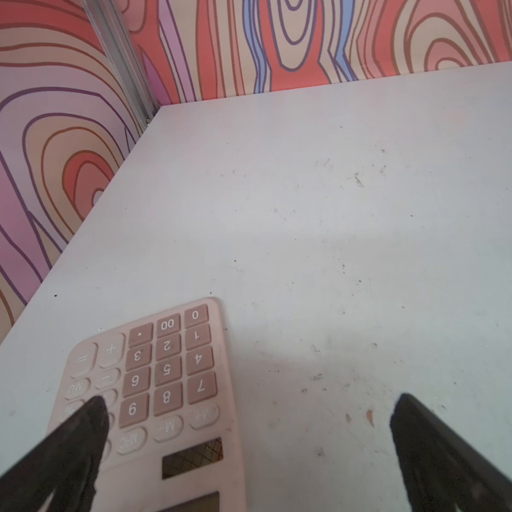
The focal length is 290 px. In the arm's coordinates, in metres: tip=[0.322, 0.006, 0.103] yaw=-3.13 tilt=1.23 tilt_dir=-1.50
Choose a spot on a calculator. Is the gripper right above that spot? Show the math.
Calculator: pixel (156, 363)
Going straight down, the gripper lands at: (275, 469)
Gap right in the picture ≈ -0.073 m
Gap up in the picture ≈ 0.054 m
Picture right, in the arm's axes = (cos(yaw), sin(yaw)) = (cos(-3.13), sin(-3.13)) = (-1.000, -0.012)
Picture up, in the arm's axes = (-sin(yaw), cos(yaw)) = (0.012, -1.000)
Move = gap right × picture right + gap up × picture up = -0.073 × (-1.000, -0.012) + 0.054 × (0.012, -1.000) = (0.074, -0.053) m
Target = tip + move = (0.322, 0.006) + (0.074, -0.053) = (0.396, -0.047) m
Length of the move = √(0.074² + (-0.053)²) = 0.091 m
Lined up (within 0.02 m)? 0.091 ≥ 0.02, so no
